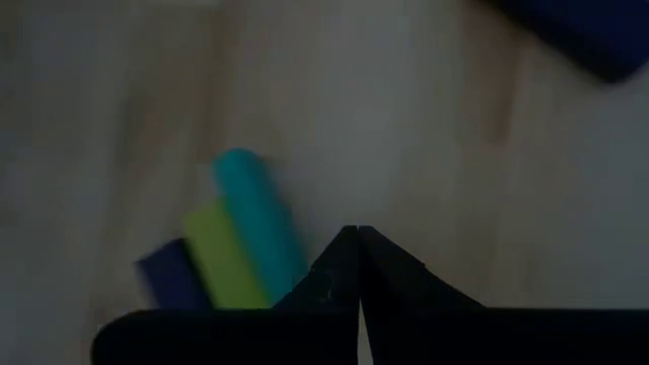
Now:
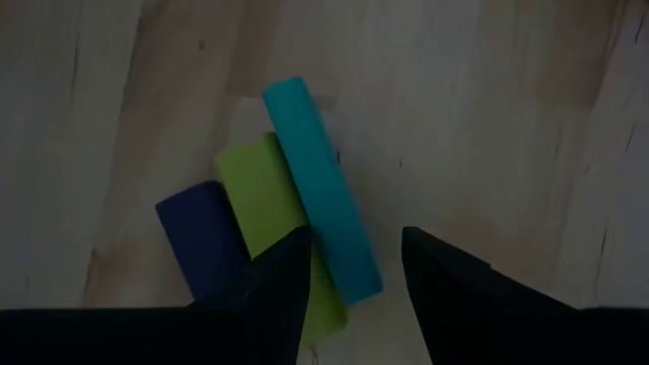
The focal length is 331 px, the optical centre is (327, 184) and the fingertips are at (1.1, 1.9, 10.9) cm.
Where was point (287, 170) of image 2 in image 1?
[236, 231]
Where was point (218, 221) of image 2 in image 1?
[190, 273]
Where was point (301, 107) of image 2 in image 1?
[245, 178]
